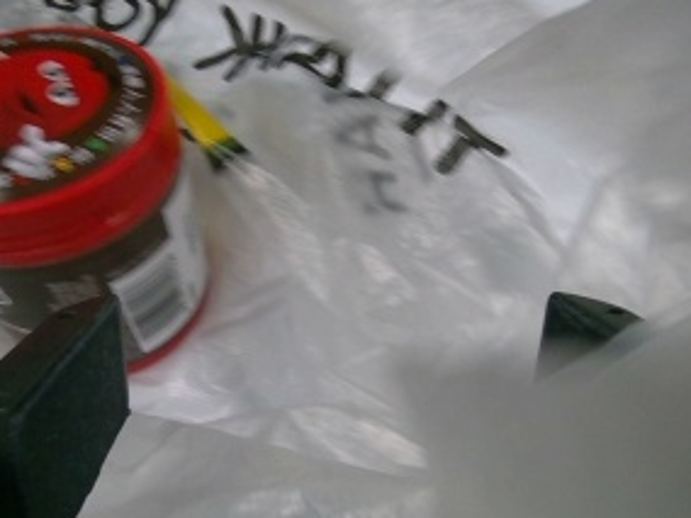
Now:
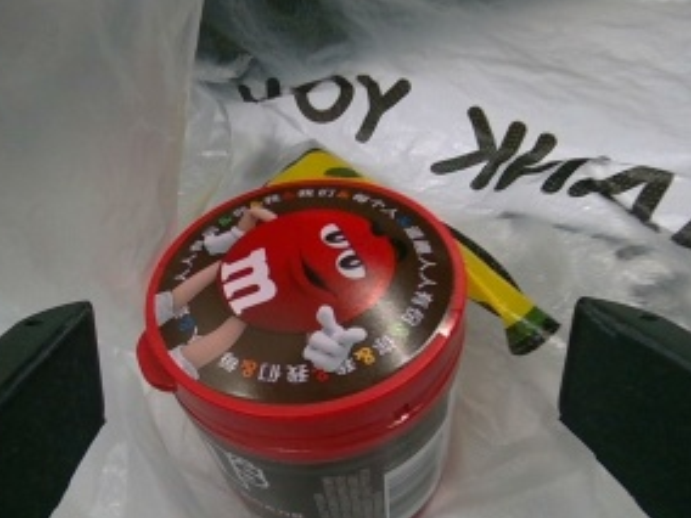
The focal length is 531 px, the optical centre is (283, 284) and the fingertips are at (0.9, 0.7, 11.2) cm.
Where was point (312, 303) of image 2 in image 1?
[19, 123]
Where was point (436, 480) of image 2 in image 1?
[190, 307]
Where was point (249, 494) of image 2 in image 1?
[2, 318]
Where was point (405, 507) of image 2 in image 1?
[155, 325]
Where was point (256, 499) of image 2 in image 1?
[10, 323]
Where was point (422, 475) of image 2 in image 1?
[162, 294]
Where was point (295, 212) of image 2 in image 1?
[24, 53]
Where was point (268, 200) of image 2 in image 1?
[0, 43]
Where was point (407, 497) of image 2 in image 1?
[153, 314]
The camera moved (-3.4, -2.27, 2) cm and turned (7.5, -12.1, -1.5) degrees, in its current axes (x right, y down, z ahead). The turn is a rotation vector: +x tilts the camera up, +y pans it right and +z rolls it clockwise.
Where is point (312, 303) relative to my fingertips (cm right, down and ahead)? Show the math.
In image 1: (19, 123)
Lens distortion: small
With the camera's turn undone = (19, 123) rotated by (-7.5, 12.1, 1.5) degrees = (156, 201)
Shift in x = 156 − 312 = -156 px
Pixels from centre = 156 − 283 = -127 px
Depth = (focal length × move right − pixels from centre × move ahead) ÷ shift = (531 × (-3.4) − (-127) × 2) ÷ (-156) = (-1805.4 − (-254)) ÷ (-156) = -1551.4 ÷ (-156) = 9.9 cm
Right of the camera = (x − centre x) × depth ÷ focal length = (312 − 283) × 9.9 ÷ 531 = 0.5 cm
Down from the camera = (y − centre y) × depth ÷ focal length = (303 − 284) × 9.9 ÷ 531 = 0.4 cm
From the fingertips = (right, down, depth) − fingertips = (0.5, 0.4, 9.9) − (0.9, 0.7, 11.2) = (-0.4, -0.3, -1.3) cm
Would closing now pinch that exact spot? yes
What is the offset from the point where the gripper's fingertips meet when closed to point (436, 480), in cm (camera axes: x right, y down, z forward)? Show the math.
In image 1: (190, 307)
Lens distortion: small
With the camera's turn undone = (190, 307) rotated by (-7.5, 12.1, 1.5) degrees = (301, 376)
Shift in x = 301 − 436 = -135 px
Pixels from centre = 301 − 283 = 18 px
Depth = (focal length × move right − pixels from centre × move ahead) ÷ shift = (531 × (-3.4) − 18 × 2) ÷ (-135) = (-1805.4 − 36) ÷ (-135) = -1841.4 ÷ (-135) = 13.6 cm
Right of the camera = (x − centre x) × depth ÷ focal length = (436 − 283) × 13.6 ÷ 531 = 3.9 cm
Down from the camera = (y − centre y) × depth ÷ focal length = (480 − 284) × 13.6 ÷ 531 = 5.0 cm
From the fingertips = (right, down, depth) − fingertips = (3.9, 5.0, 13.6) − (0.9, 0.7, 11.2) = (3.0, 4.3, 2.4) cm
Would closing now pinch that exact spot? no
